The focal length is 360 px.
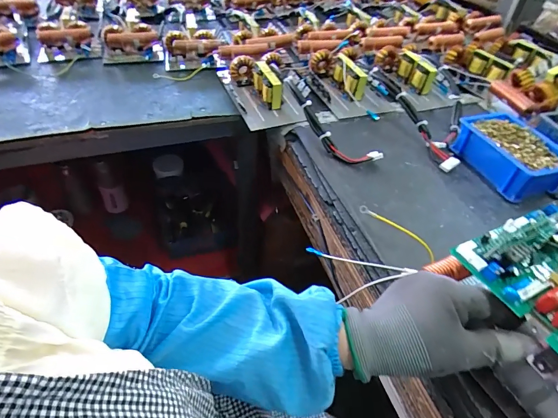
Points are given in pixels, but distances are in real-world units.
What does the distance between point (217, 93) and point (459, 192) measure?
44.8 cm

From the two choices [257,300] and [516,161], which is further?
[516,161]

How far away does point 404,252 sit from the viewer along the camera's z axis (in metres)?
0.440

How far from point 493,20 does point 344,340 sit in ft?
3.582

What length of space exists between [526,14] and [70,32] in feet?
3.897

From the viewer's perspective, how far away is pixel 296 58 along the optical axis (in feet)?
2.525

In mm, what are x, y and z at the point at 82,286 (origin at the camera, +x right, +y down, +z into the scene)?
(-131, 52, 237)

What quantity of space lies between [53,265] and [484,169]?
579 millimetres

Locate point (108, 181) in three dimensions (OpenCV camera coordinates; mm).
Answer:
(-506, -80, 1052)

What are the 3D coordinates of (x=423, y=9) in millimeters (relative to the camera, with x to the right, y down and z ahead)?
(438, -607, 1108)

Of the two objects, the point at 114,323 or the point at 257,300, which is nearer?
the point at 114,323

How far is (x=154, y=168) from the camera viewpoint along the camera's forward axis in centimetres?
115.7

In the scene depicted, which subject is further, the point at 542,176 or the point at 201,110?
the point at 201,110

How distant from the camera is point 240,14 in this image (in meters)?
0.817

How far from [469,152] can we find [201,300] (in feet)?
1.613

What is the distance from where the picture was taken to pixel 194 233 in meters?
1.026

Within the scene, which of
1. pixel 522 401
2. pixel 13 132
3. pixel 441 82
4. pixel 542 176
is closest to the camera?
pixel 522 401

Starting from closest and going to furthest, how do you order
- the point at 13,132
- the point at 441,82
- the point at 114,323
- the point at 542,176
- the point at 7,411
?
the point at 7,411 → the point at 114,323 → the point at 542,176 → the point at 13,132 → the point at 441,82

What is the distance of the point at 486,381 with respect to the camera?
32.8 centimetres

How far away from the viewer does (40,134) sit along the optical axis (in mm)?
566

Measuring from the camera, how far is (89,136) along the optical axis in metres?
0.579

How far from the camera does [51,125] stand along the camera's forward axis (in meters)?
0.582

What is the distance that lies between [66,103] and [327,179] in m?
0.500
